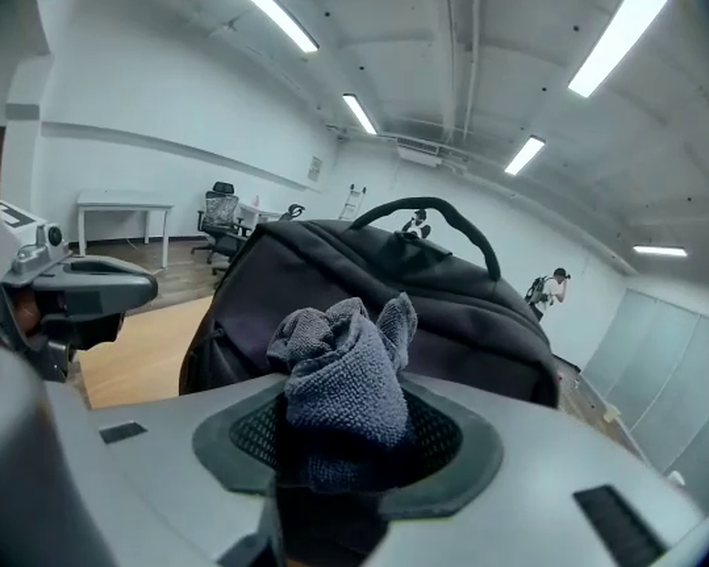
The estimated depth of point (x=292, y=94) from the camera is 2.78 meters.
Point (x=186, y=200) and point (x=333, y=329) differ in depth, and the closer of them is point (x=333, y=329).
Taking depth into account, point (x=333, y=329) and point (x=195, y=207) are 3.73 meters apart.
